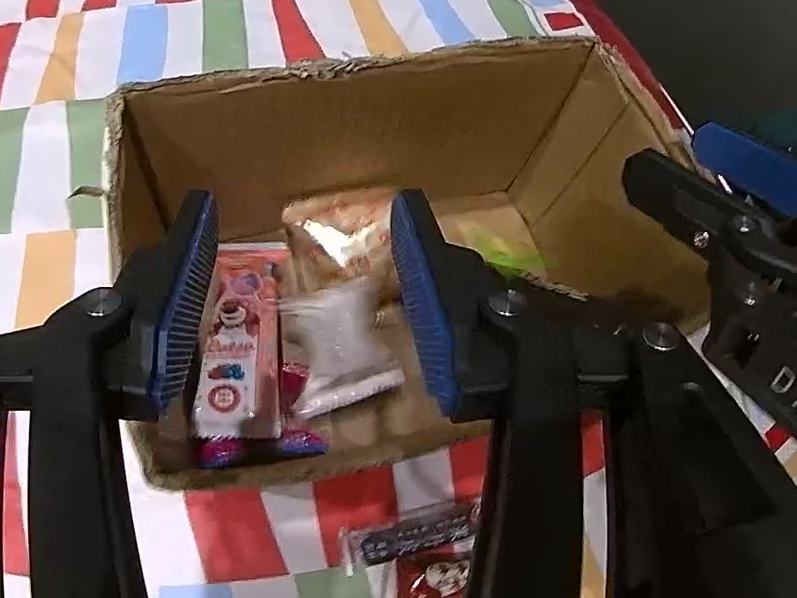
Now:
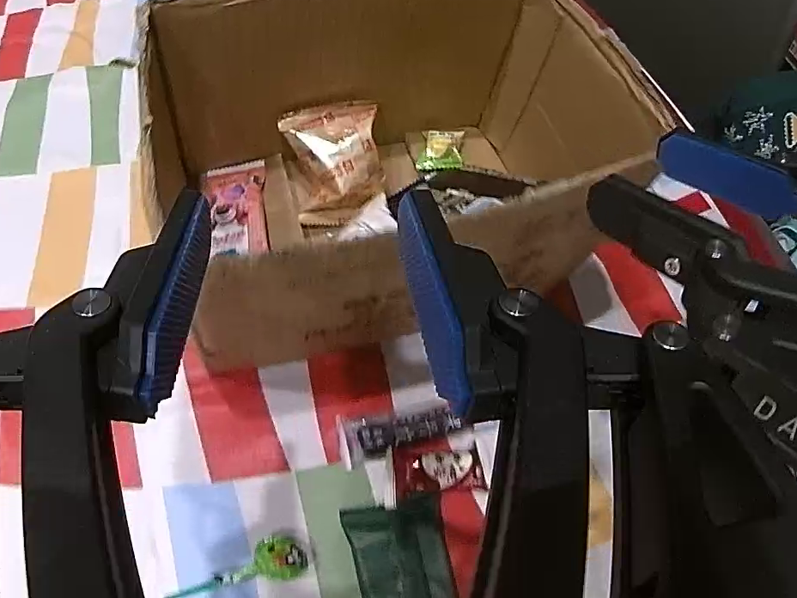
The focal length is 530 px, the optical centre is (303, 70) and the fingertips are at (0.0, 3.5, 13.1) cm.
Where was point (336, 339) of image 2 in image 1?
[341, 463]
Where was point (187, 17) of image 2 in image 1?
[173, 104]
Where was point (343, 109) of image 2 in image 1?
[357, 196]
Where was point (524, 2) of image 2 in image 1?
[582, 75]
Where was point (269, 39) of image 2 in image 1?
[274, 121]
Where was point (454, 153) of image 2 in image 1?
[480, 228]
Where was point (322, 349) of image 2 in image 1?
[327, 474]
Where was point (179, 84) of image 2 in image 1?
[162, 168]
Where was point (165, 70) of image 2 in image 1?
[145, 155]
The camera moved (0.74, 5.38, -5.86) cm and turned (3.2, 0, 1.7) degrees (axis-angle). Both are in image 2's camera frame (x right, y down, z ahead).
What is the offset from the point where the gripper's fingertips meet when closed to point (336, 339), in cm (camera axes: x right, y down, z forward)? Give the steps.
Same point in image 1: (341, 463)
Lens distortion: too large to triangulate
Depth ~ 24.5 cm
Right of the camera ~ 1.7 cm
Down from the camera ~ 13.7 cm
From the fingertips = (right, down, depth) - fingertips = (1.7, 13.7, 24.5) - (0.0, 3.5, 13.1) = (1.7, 10.2, 11.4) cm
If I closed now, would that point be between the fingertips? no
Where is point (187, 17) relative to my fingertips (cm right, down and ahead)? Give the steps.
Same point in image 1: (173, 104)
Lens distortion: small
Corrected for the turn = (173, 104) rotated by (-3.2, 0, -1.7) degrees = (174, 138)
Parallax in y = 138 - 17 = 121 px
Pixels from centre = 138 - 70 = 68 px
Depth = (focal length * move down - pixels from centre * move ahead) / parallax = (530 * 5.38 - 68 * (-5.86)) / 121 = (2851.4 - (-398.48)) / 121 = 3249.88 / 121 = 26.9 cm
Right of the camera = (x - centre x) * depth / focal length = (187 - 303) * 26.9 / 530 = -5.9 cm
Down from the camera = (y - centre y) * depth / focal length = (17 - 70) * 26.9 / 530 = -2.7 cm
From the fingertips = (right, down, depth) - fingertips = (-5.9, -2.7, 26.9) - (0.0, 3.5, 13.1) = (-5.9, -6.2, 13.8) cm
If I closed now, would that point be between the fingertips? no
